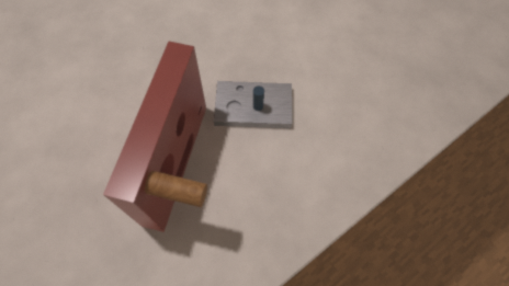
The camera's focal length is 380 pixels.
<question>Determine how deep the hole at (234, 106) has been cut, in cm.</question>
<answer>0.4 cm</answer>
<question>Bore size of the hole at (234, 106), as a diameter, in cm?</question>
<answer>1.8 cm</answer>
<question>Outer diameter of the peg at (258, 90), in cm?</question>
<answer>1.3 cm</answer>
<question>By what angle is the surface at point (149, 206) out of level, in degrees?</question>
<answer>90 deg</answer>
